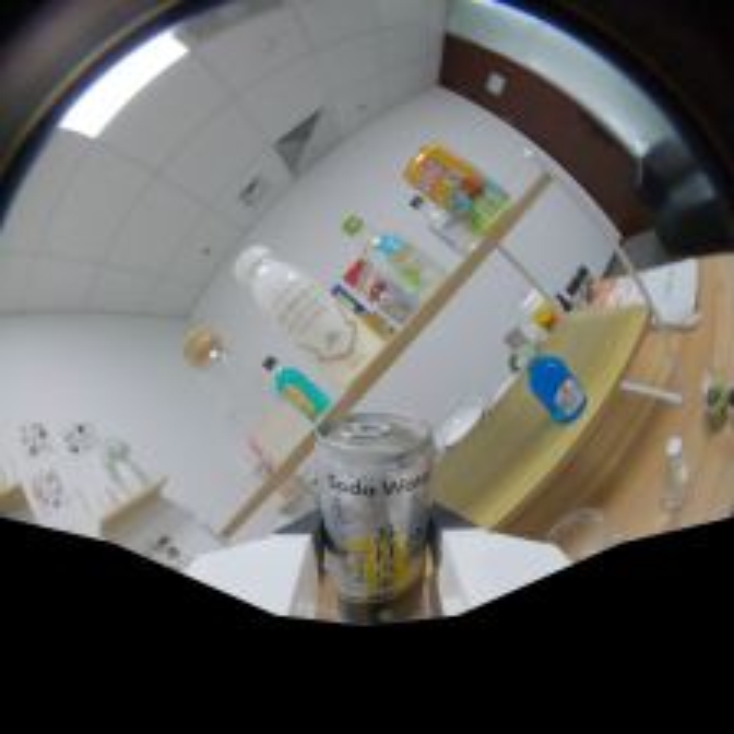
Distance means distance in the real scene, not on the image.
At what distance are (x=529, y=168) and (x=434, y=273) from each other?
278.3 cm

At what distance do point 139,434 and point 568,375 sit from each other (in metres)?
1.453

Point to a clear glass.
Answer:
[578,532]

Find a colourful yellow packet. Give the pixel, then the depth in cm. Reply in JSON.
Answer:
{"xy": [457, 185], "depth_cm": 19.5}

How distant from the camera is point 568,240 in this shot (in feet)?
6.019

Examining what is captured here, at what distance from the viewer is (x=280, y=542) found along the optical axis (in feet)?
0.273

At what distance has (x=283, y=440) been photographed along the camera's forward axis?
0.228 meters

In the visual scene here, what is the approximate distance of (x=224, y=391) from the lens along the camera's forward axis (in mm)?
230

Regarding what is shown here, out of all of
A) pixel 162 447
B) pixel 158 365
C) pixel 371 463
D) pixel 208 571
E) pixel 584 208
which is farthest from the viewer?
pixel 158 365

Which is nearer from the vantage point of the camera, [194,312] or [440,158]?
[440,158]

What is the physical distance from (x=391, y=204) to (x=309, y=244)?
27.84 inches

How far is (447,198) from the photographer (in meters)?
0.208

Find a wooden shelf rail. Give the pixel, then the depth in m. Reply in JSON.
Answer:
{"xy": [430, 312], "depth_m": 0.190}

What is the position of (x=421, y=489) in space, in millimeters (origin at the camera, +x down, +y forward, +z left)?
(43, 95, -19)

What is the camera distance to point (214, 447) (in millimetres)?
1354

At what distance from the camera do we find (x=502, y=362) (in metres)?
1.986

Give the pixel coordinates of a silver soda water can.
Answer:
[375, 512]

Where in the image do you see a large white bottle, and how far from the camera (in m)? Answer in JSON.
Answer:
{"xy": [296, 303], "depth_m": 0.212}

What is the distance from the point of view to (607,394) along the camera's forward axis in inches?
7.16

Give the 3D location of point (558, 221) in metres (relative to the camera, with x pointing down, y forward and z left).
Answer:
(-1.301, 1.825, -1.681)

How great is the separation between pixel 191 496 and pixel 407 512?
4.167 feet

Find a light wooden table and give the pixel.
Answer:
[656, 417]

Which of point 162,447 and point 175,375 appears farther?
point 175,375
